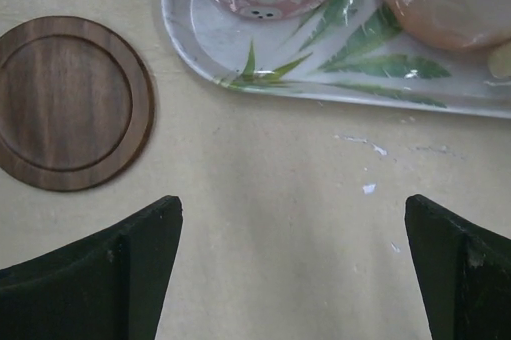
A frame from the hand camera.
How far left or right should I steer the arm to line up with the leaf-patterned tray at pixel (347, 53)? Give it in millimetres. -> 30 right
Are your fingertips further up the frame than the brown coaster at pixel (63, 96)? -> no
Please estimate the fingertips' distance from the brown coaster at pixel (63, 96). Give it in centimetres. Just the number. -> 13.7
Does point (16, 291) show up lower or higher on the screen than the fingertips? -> lower
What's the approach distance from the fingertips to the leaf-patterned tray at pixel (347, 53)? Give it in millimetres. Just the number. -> 99
